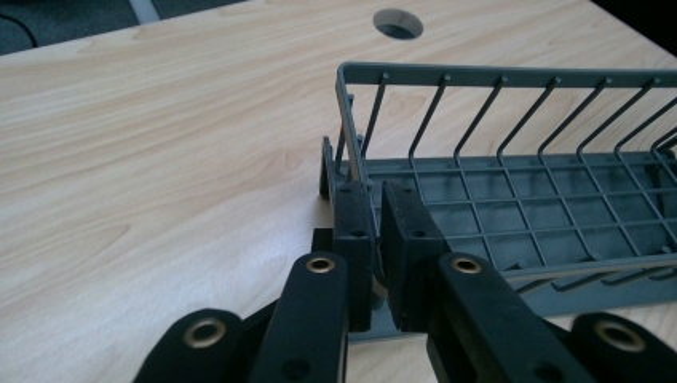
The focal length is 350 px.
How far does the camera sit from the point at (x=652, y=225)?
0.213 meters

The point at (x=385, y=50) — depth?
0.310 meters

How much more distant from the viewpoint is the point at (x=31, y=24) than the point at (x=294, y=251)?
0.950 meters

What's the length of the vector from the point at (x=406, y=358) to the point at (x=403, y=141)?
0.147 meters

Compute the depth of the point at (x=313, y=98) in camera coordinates.
0.269 meters

